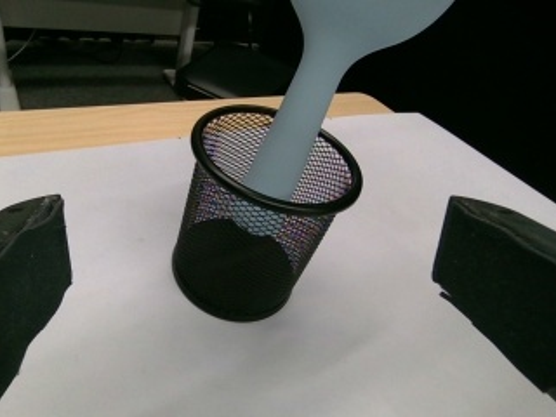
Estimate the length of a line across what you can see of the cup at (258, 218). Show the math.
Actual size ≈ 7.3 cm
Edge pixels: (189, 190), (318, 244)
Size in pixels = √((318 − 189)² + (244 − 190)²) = 140 px
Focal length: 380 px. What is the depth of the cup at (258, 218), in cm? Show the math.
Depth = focal length × actual size ÷ size in pixels = 380 × 7.3 ÷ 140 = 19.8 cm
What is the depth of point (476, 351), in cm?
25.5
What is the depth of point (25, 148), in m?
0.33
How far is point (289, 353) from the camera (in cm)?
22.1
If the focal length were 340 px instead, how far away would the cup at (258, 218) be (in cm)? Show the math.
Depth = focal length × actual size ÷ size in pixels = 340 × 7.3 ÷ 140 = 17.7 cm
